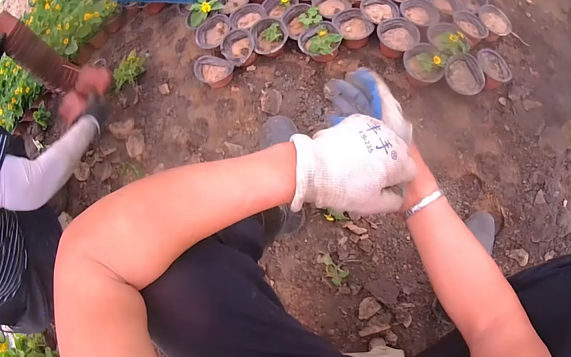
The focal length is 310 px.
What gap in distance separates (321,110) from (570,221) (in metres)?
0.66

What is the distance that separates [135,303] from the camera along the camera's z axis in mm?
206

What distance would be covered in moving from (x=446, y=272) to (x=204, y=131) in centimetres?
66.2

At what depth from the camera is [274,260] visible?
0.68 metres

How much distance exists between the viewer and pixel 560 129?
1.768 ft

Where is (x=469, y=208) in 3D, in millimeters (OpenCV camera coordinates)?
(400, 62, 597)

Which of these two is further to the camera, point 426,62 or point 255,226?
point 426,62

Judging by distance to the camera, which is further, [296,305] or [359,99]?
[296,305]

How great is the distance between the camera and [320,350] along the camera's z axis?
1.204ft

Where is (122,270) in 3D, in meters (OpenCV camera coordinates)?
(-0.124, 0.064, 0.204)

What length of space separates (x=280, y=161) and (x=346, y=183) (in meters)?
0.06

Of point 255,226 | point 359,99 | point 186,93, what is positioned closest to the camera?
point 255,226

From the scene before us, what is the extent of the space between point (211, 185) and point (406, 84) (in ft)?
2.01

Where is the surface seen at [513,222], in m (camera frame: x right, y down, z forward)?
(0.507, 0.092, 0.560)

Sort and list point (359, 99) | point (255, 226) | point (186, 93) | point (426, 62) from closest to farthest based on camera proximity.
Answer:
point (255, 226)
point (359, 99)
point (426, 62)
point (186, 93)

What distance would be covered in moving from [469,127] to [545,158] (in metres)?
0.22

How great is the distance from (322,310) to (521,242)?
0.48 m

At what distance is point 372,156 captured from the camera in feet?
0.82

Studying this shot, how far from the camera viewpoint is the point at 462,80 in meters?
0.61

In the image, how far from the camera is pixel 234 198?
0.24 metres

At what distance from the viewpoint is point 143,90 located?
83.1 centimetres

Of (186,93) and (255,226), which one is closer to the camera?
(255,226)

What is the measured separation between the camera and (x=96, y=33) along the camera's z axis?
0.89 metres
